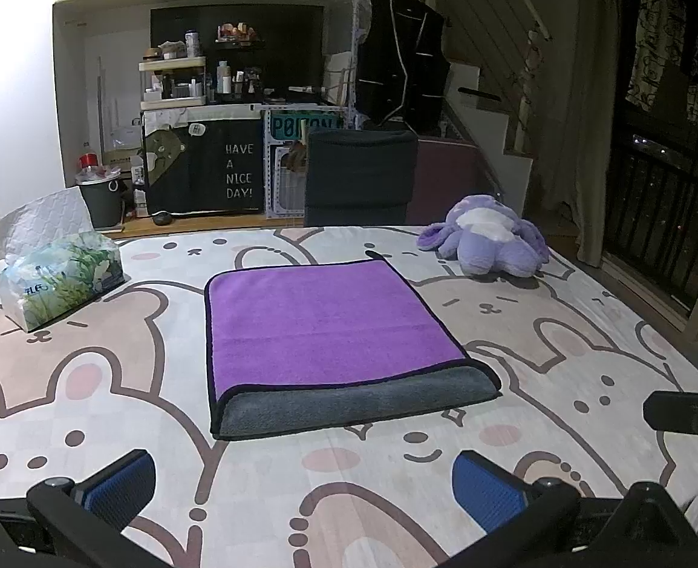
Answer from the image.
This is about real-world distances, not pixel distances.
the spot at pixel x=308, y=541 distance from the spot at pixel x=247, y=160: 2147 mm
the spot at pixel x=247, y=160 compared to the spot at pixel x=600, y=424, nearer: The spot at pixel x=600, y=424
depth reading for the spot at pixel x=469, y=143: 2337 mm
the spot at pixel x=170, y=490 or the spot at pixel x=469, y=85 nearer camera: The spot at pixel x=170, y=490
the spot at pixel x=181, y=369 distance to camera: 454 mm
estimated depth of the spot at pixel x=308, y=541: 292 mm
